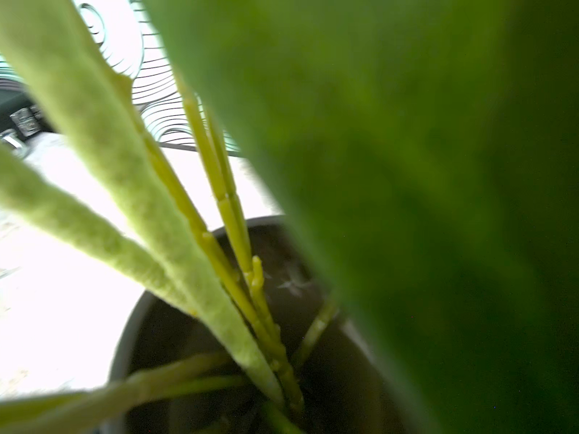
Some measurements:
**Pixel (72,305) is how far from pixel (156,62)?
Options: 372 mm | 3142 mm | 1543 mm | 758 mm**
372 mm

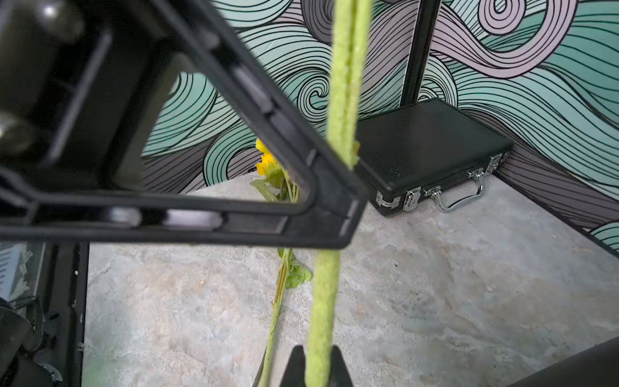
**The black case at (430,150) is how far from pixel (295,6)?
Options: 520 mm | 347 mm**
347 mm

